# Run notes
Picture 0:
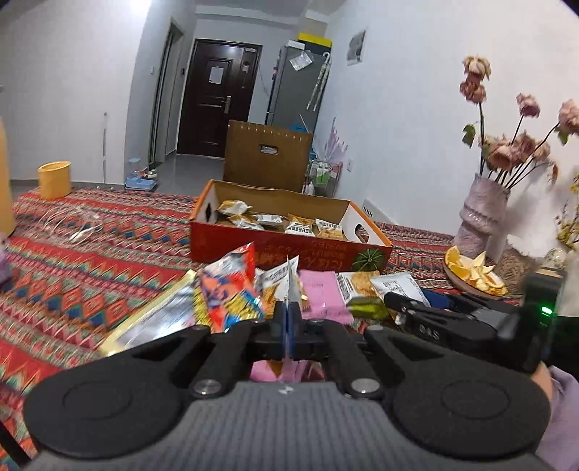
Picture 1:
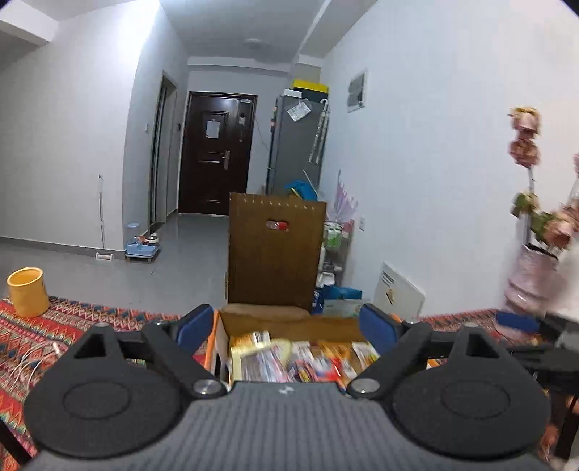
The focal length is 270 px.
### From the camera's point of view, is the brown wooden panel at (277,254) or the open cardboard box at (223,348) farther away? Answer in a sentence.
Of the open cardboard box at (223,348) and the brown wooden panel at (277,254), the one with the larger depth is the brown wooden panel.

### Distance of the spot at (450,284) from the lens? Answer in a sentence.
The depth of the spot at (450,284) is 952 millimeters.

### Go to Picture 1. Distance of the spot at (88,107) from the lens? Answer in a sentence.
Seen from the camera, the spot at (88,107) lies at a depth of 1830 millimeters.

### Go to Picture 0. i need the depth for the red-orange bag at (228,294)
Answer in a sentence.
The red-orange bag at (228,294) appears at a camera distance of 287 millimeters.

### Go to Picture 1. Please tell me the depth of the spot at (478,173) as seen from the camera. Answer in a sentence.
The camera sees the spot at (478,173) at a depth of 815 millimeters.

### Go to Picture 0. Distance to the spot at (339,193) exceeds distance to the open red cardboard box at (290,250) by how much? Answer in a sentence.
The depth gap between the open red cardboard box at (290,250) and the farther spot at (339,193) is 1648 millimeters.

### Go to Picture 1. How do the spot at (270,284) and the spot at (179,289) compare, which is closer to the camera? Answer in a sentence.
The nearer to the camera, of the spot at (270,284) and the spot at (179,289), is the spot at (270,284).

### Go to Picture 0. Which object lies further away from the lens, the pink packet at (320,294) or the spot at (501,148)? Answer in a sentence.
Out of the pink packet at (320,294) and the spot at (501,148), the one further from the camera is the spot at (501,148).

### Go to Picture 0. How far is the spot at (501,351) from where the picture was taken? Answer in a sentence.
The depth of the spot at (501,351) is 150 millimeters.

